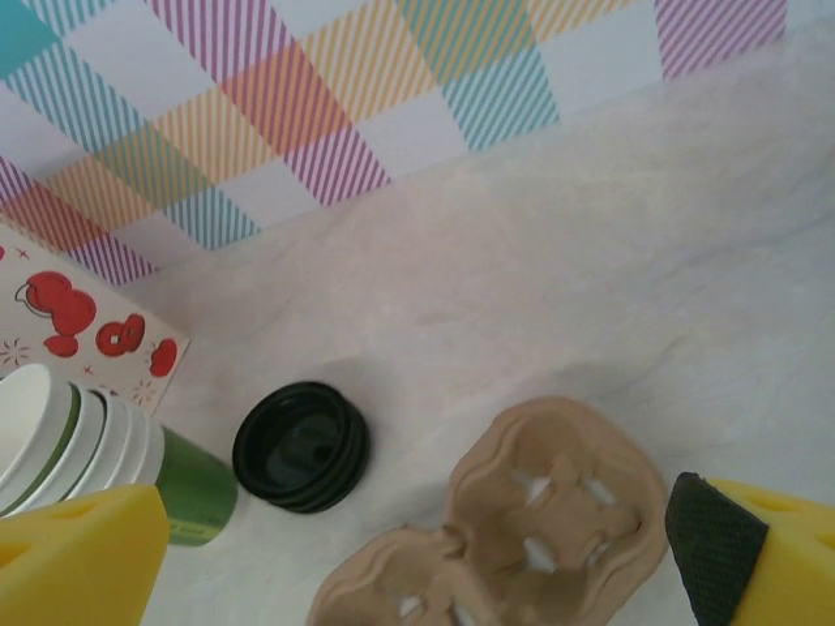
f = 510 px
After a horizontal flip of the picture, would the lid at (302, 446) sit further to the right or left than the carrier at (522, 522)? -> Right.
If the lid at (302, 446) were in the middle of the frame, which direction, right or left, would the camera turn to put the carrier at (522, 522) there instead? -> Right.
